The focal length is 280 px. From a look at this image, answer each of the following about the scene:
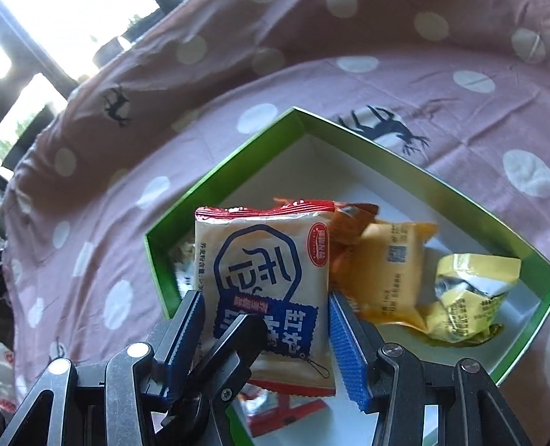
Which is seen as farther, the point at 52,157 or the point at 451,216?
the point at 52,157

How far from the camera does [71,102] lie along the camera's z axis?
49.1 cm

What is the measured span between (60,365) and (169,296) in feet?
0.501

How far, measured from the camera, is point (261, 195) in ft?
0.982

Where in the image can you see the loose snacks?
(393, 277)

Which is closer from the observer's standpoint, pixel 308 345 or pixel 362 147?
pixel 308 345

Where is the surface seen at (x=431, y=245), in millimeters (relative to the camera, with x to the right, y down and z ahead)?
(127, 18, 200)

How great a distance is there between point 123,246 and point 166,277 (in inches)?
8.18

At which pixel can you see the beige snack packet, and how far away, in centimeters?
[266, 277], 12.2 centimeters

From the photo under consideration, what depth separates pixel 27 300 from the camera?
0.430 metres

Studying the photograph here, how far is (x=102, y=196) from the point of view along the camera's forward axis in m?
0.518

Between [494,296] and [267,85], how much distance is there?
44.9cm

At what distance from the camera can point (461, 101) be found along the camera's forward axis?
27.8 cm

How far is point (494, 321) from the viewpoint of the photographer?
0.115m

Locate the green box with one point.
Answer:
(537, 295)

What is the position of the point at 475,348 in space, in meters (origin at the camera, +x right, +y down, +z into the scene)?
(0.142, 0.087, 0.144)

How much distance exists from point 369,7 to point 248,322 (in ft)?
1.867

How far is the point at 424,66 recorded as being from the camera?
13.52 inches

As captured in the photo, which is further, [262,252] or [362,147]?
[362,147]

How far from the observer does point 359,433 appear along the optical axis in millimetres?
148
